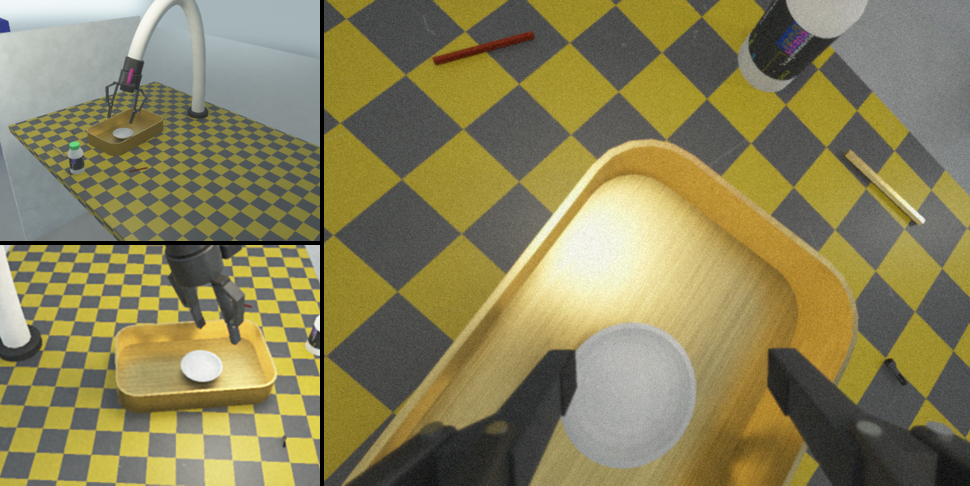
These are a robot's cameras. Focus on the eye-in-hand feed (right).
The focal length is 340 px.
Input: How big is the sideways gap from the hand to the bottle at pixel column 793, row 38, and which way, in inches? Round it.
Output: 3 inches to the right to line up with the bottle at pixel column 793, row 38.
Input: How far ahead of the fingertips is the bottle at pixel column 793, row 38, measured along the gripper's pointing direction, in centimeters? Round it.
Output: 9 centimeters.
